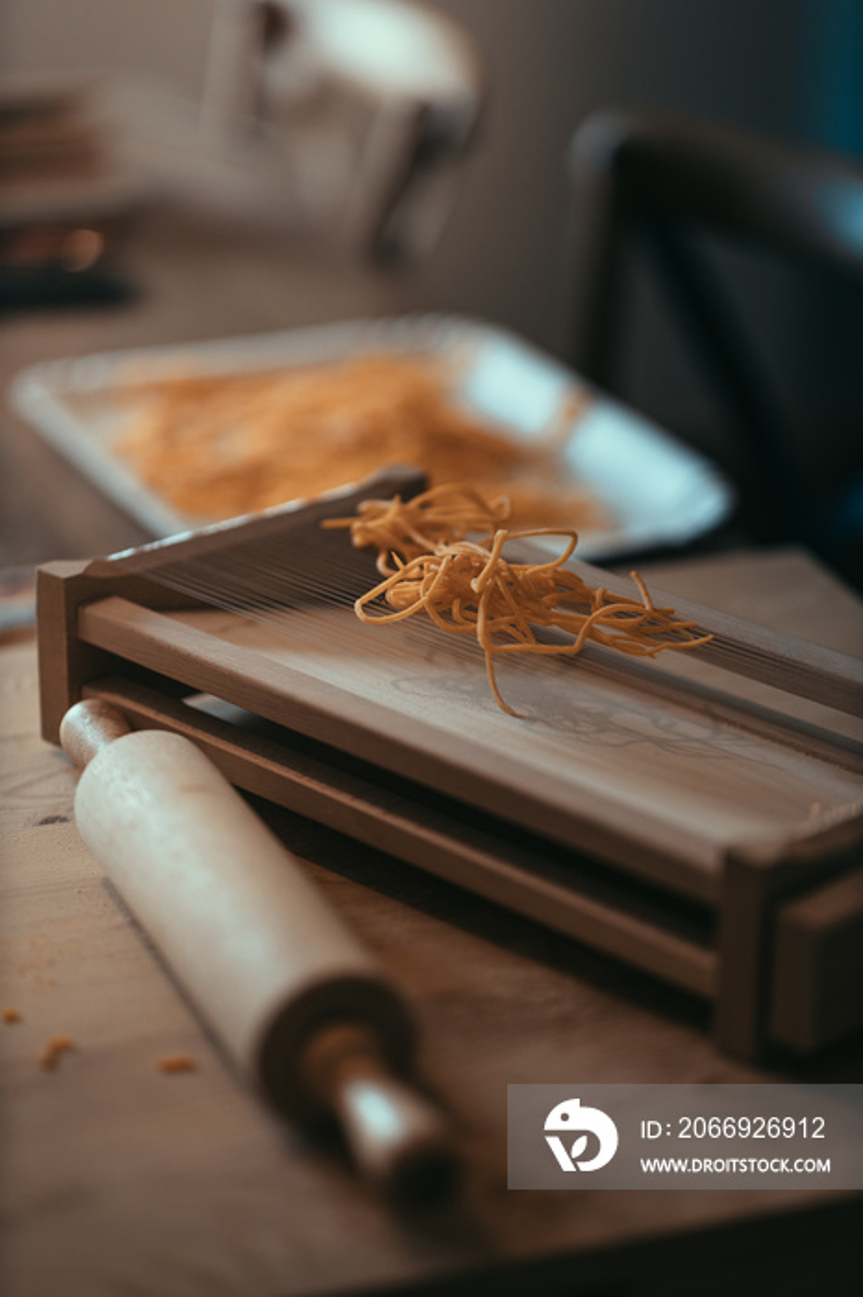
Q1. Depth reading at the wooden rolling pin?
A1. Close to 113.4 cm.

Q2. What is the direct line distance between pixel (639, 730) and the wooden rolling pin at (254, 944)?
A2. Estimated: 28.3 cm.

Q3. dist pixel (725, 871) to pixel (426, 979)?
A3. approx 19.0 cm

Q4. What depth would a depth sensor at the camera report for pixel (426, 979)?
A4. 123.9 cm or so.

